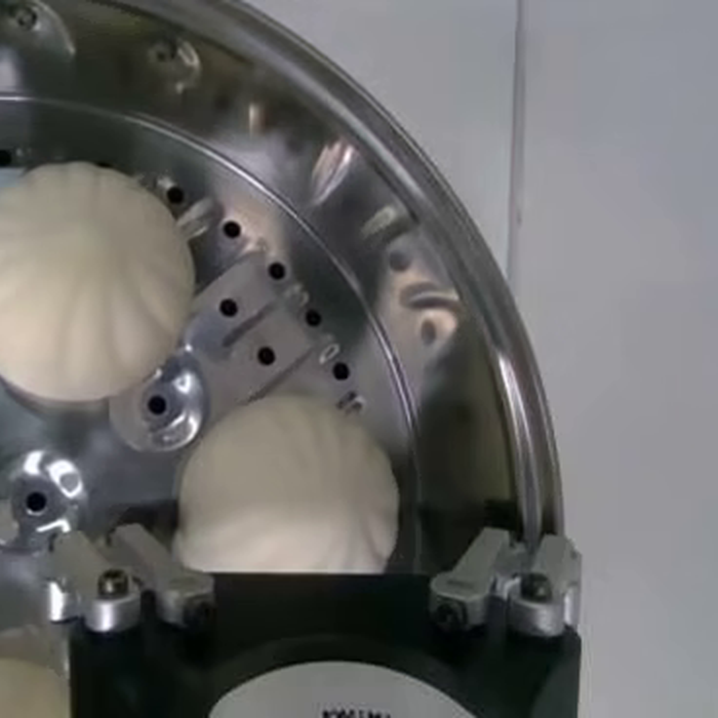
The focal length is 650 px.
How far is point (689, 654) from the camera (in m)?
0.444
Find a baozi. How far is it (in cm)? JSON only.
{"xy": [285, 498], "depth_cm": 19.6}
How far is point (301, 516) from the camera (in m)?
0.193
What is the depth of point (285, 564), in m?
0.190
